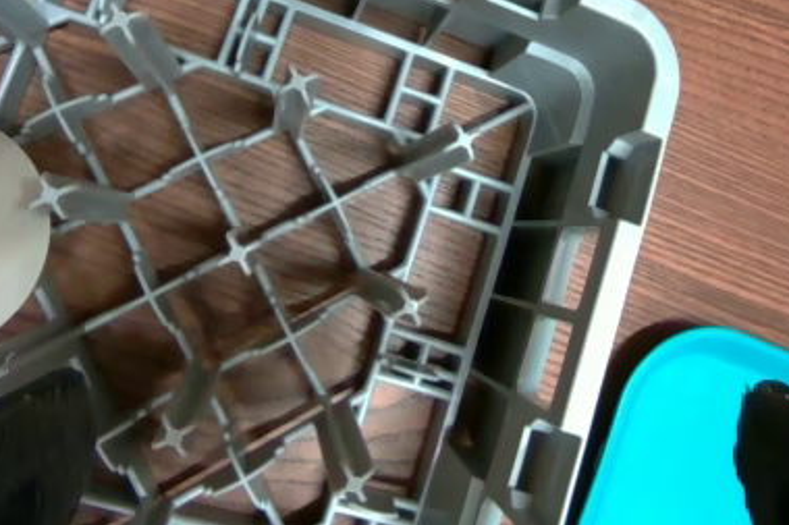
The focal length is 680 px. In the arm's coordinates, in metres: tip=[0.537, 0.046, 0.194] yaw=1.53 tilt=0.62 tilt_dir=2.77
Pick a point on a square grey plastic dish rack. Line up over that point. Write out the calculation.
Square grey plastic dish rack: pixel (572, 63)
Going straight down, the gripper lands at: (310, 305)
Error right in the image ~ 0.090 m
Error up in the image ~ 0.093 m
Image right, in the arm's axes = (cos(yaw), sin(yaw)) = (cos(1.53), sin(1.53)) = (0.041, 0.999)
Image up, in the arm's axes = (-sin(yaw), cos(yaw)) = (-0.999, 0.041)
Move = error right * image right + error up * image up = 0.090 * (0.041, 0.999) + 0.093 * (-0.999, 0.041) = (-0.089, 0.094) m
Goal = tip + move = (0.537, 0.046) + (-0.089, 0.094) = (0.448, 0.140) m
Distance to move = sqrt((-0.089)**2 + 0.094**2) = 0.129 m
Lined up to begin with (within 0.02 m)? 0.129 >= 0.02, so no
